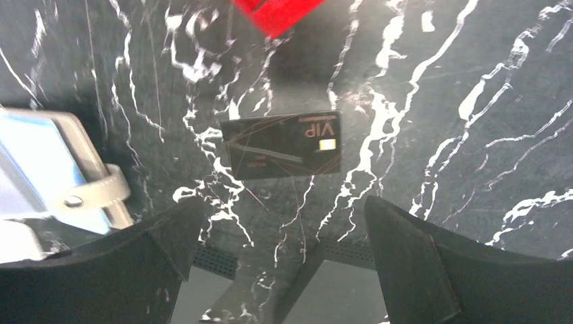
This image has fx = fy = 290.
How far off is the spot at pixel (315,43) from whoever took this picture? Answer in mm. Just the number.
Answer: 175
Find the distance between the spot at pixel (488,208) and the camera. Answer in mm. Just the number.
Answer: 250
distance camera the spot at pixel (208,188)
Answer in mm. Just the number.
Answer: 242
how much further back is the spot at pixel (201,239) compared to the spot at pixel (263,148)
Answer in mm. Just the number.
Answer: 60
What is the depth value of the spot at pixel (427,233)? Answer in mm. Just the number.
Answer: 90
